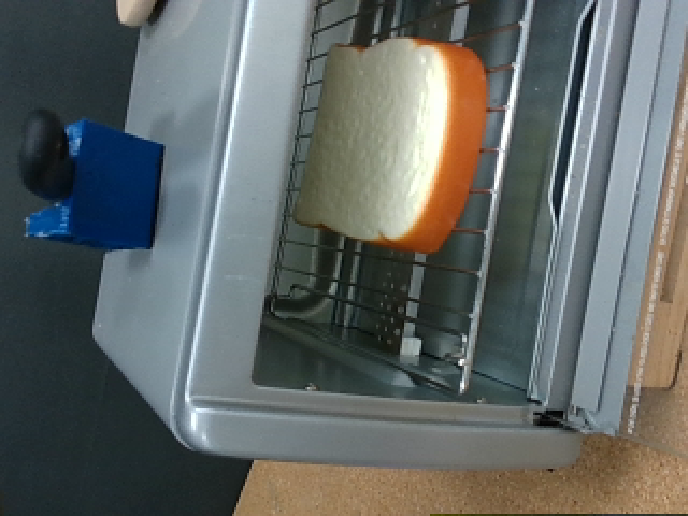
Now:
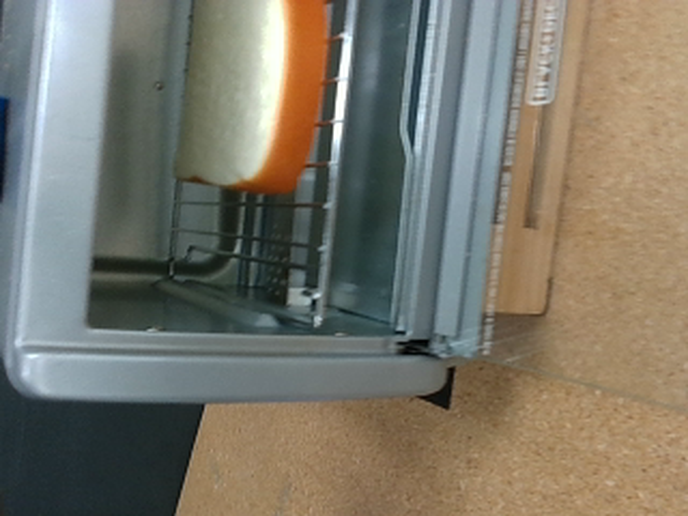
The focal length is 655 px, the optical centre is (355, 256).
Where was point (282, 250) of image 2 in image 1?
[396, 301]
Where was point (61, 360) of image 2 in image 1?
[228, 417]
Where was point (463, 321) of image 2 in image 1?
[604, 396]
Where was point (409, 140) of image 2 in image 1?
[553, 209]
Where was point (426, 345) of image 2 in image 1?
[561, 416]
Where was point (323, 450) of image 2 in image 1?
[401, 493]
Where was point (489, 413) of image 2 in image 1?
[599, 481]
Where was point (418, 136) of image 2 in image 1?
[563, 206]
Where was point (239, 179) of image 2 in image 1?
[380, 236]
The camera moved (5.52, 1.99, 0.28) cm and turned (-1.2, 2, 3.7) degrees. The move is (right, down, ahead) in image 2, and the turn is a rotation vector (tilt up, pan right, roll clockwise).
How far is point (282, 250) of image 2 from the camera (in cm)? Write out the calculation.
In image 1: (396, 301)
Lens distortion: small
Without the rotation = (396, 301) rotated by (1.2, -2, -3.7) degrees = (375, 285)
Disparity in x = 375 - 282 = 93 px
Pixels from centre = 375 - 355 = 20 px
Depth = (focal length * move right - pixels from centre * move ahead) / disparity = (655 * 5.52 - 20 * 0.28) / 93 = (3615.6 - 5.6) / 93 = 3610 / 93 = 38.8 cm
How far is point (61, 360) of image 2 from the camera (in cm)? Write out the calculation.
In image 1: (228, 417)
Lens distortion: small
Without the rotation = (228, 417) rotated by (1.2, -2, -3.7) degrees = (215, 412)
Disparity in x = 215 - 61 = 154 px
Pixels from centre = 215 - 355 = -140 px
Depth = (focal length * move right - pixels from centre * move ahead) / disparity = (655 * 5.52 - (-140) * 0.28) / 154 = (3615.6 - (-39.2)) / 154 = 3654.8 / 154 = 23.7 cm
